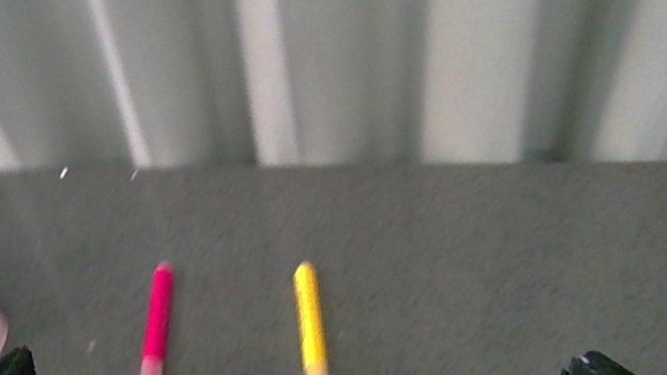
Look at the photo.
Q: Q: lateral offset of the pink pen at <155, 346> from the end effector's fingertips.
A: Left 2.8 in.
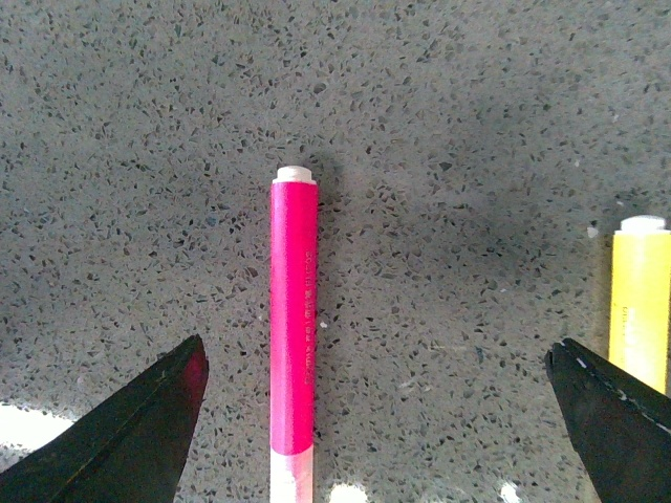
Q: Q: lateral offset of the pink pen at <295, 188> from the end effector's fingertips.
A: Left 0.9 in.
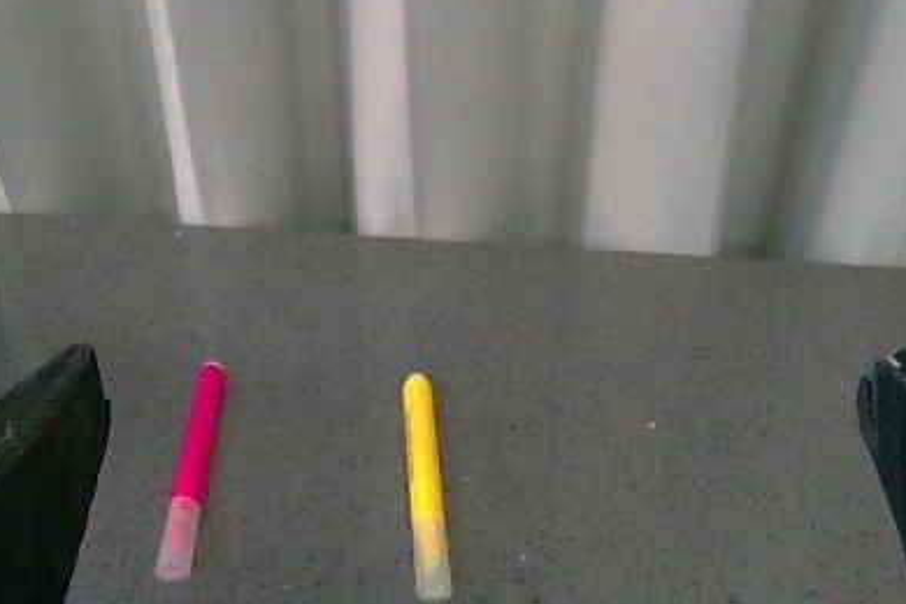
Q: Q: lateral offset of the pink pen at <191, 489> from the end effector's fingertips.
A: Left 4.2 in.
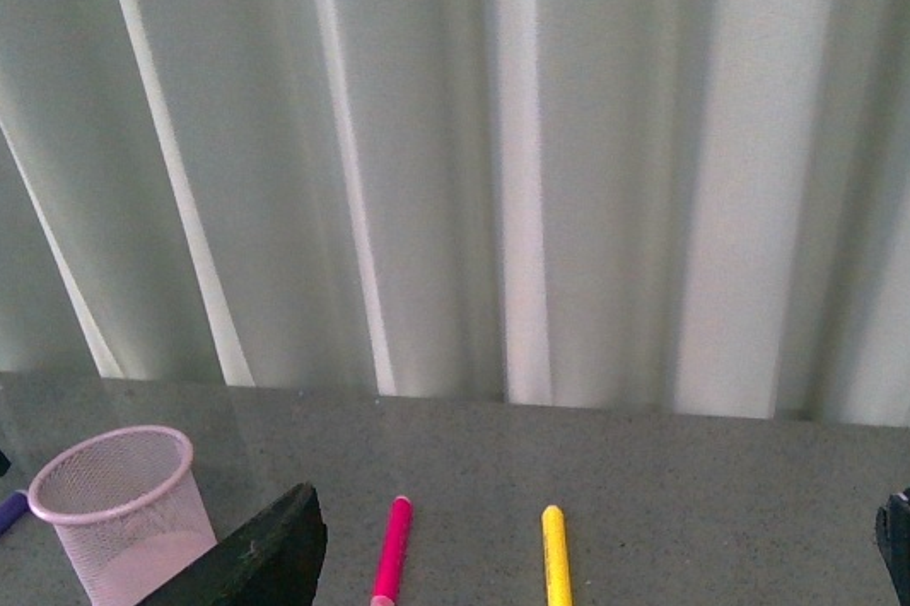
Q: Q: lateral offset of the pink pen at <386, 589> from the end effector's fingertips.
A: Left 4.2 in.
